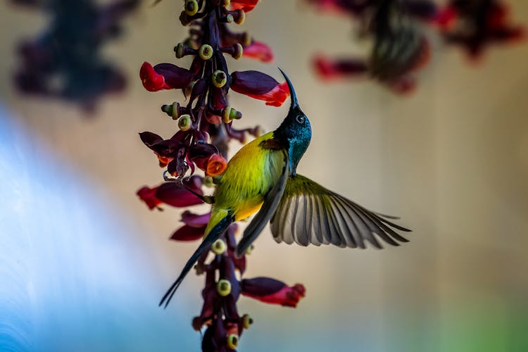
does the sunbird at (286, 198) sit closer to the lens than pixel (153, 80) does Nope
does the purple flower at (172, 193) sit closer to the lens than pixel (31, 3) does Yep
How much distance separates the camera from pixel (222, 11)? I'd say 27.7 centimeters.
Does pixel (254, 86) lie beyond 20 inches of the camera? Nope
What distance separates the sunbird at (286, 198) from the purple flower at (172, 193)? Roughly 5.7 centimeters.
